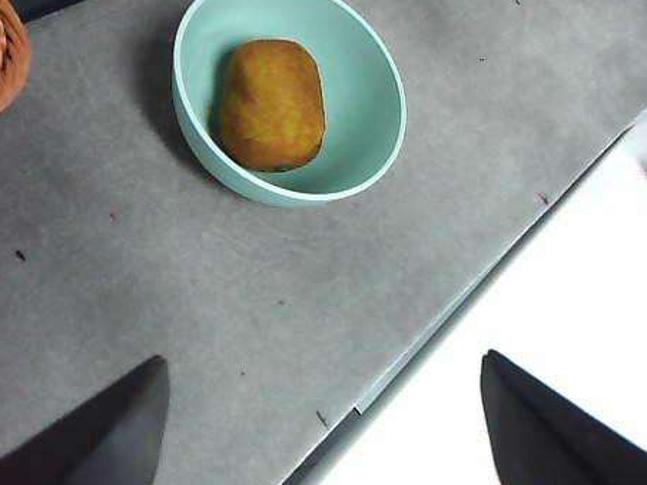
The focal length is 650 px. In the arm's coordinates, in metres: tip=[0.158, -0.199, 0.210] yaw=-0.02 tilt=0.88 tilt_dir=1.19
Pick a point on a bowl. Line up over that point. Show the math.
Bowl: pixel (261, 6)
Going straight down, the gripper lands at: (157, 459)
Gap right in the image ≈ 0.022 m
Gap up in the image ≈ 0.219 m
Image right, in the arm's axes = (cos(yaw), sin(yaw)) = (cos(-0.02), sin(-0.02)) = (1.000, -0.020)
Image up, in the arm's axes = (-sin(yaw), cos(yaw)) = (0.020, 1.000)
Move = gap right × image right + gap up × image up = 0.022 × (1.000, -0.020) + 0.219 × (0.020, 1.000) = (0.026, 0.219) m
Goal = tip + move = (0.158, -0.199) + (0.026, 0.219) = (0.184, 0.020) m
Length of the move = √(0.026² + 0.219²) = 0.221 m
Lined up before moving (within 0.02 m)? 0.221 ≥ 0.02, so no
